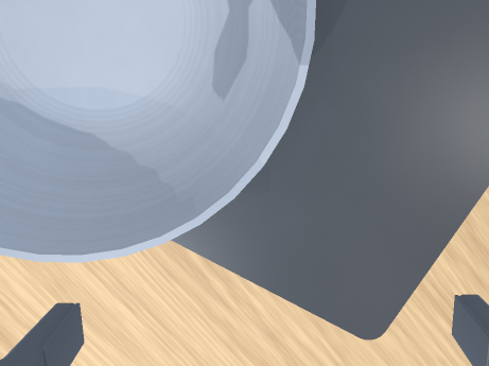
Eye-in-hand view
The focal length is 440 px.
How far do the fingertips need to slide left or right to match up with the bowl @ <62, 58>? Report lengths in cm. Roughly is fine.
left 9 centimetres
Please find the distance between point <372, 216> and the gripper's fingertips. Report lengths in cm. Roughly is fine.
approx. 10 centimetres
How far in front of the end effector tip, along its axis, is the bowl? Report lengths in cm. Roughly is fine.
approx. 8 centimetres
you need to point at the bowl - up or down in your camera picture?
up
